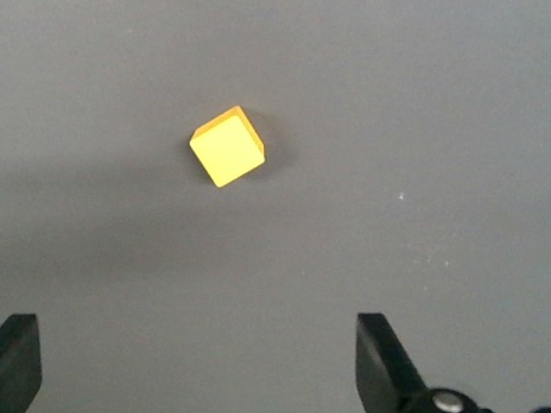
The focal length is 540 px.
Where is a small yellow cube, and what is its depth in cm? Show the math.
Pixel: (226, 145)
Edges: (211, 120), (244, 173)
Apparent span = sqrt((244 - 211)^2 + (173 - 120)^2) = 62 px
Physical span ≈ 5.8 cm
Depth = focal length * physical span / apparent span = 540 * 5.8 / 62 = 50.5 cm
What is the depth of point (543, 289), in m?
0.553
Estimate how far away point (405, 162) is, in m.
0.529
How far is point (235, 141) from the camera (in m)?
0.487
